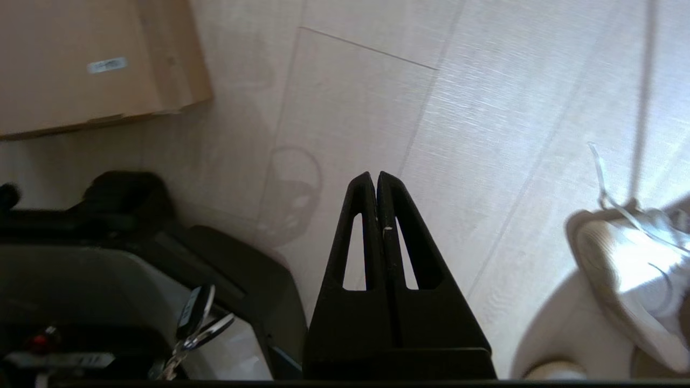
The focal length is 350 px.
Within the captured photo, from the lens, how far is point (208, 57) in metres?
0.521

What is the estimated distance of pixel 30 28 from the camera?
389 millimetres

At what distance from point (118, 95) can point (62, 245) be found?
18.1 cm

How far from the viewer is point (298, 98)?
0.546 metres

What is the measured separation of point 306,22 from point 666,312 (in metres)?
0.655

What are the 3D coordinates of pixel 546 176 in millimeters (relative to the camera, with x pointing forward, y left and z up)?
(561, -325, 30)

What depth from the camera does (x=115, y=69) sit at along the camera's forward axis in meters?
0.398

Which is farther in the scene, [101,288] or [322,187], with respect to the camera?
[322,187]

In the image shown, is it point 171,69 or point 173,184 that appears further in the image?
point 173,184

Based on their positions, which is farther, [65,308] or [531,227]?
[531,227]

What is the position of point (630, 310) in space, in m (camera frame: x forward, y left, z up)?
(0.482, -0.399, -0.163)

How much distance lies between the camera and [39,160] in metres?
0.594

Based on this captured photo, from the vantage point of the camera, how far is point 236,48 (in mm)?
520

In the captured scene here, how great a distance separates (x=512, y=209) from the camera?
0.581m

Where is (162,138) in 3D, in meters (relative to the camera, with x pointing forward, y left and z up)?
(0.571, 0.306, 0.094)

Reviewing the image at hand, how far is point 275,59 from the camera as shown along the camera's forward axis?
0.525 m

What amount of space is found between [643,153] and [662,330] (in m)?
0.263

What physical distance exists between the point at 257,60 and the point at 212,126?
13.1 centimetres

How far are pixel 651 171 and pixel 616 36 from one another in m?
0.219

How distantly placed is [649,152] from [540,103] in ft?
0.629

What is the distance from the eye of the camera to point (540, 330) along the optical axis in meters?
0.637
